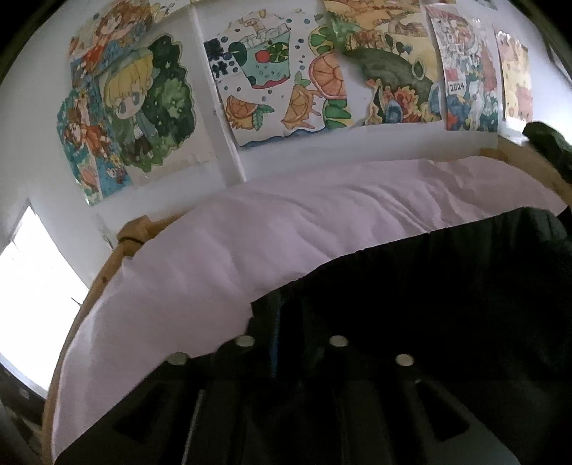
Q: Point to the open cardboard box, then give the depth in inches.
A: not visible
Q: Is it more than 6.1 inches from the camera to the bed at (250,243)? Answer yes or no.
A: yes
